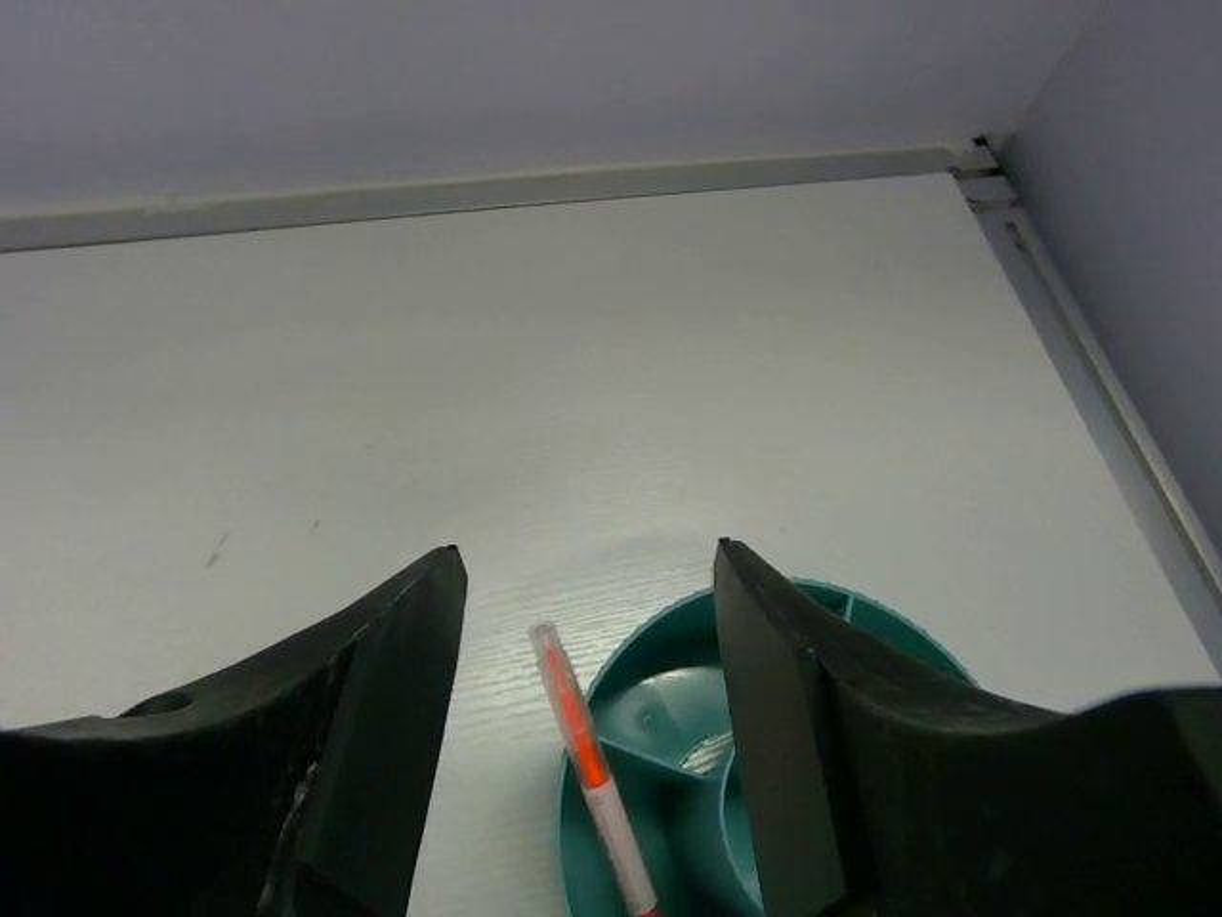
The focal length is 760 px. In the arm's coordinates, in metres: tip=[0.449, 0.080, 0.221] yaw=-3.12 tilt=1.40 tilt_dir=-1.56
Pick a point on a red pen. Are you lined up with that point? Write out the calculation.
Red pen: pixel (585, 761)
Where the gripper would land if lowered vertically: (581, 671)
Gap right in the image ≈ 0.002 m
Gap up in the image ≈ -0.023 m
Image right, in the arm's axes = (cos(yaw), sin(yaw)) = (cos(-3.12), sin(-3.12)) = (-1.000, -0.022)
Image up, in the arm's axes = (-sin(yaw), cos(yaw)) = (0.022, -1.000)
Move = gap right × image right + gap up × image up = 0.002 × (-1.000, -0.022) + (-0.023) × (0.022, -1.000) = (-0.003, 0.023) m
Goal = tip + move = (0.449, 0.080) + (-0.003, 0.023) = (0.446, 0.103) m
Distance to move = √((-0.003)² + 0.023²) = 0.023 m
Lined up (within 0.02 m)? 0.023 ≥ 0.02, so no
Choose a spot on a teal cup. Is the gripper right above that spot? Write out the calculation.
Teal cup: pixel (673, 639)
Where the gripper would land if lowered vertically: (581, 671)
Gap right in the image ≈ 0.031 m
Gap up in the image ≈ 0.018 m
Image right, in the arm's axes = (cos(yaw), sin(yaw)) = (cos(-3.12), sin(-3.12)) = (-1.000, -0.022)
Image up, in the arm's axes = (-sin(yaw), cos(yaw)) = (0.022, -1.000)
Move = gap right × image right + gap up × image up = 0.031 × (-1.000, -0.022) + 0.018 × (0.022, -1.000) = (-0.031, -0.019) m
Goal = tip + move = (0.449, 0.080) + (-0.031, -0.019) = (0.418, 0.061) m
Distance to move = √((-0.031)² + (-0.019)²) = 0.036 m
Lined up (within 0.02 m)? 0.036 ≥ 0.02, so no
